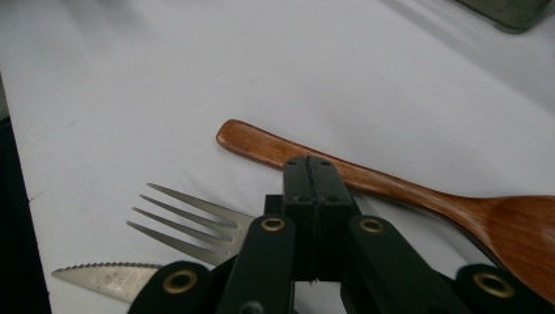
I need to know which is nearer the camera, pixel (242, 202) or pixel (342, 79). Pixel (242, 202).
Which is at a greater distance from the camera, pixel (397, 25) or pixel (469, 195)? Pixel (397, 25).
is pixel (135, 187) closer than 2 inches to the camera No.
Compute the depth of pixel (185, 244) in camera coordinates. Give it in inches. 4.8 inches.
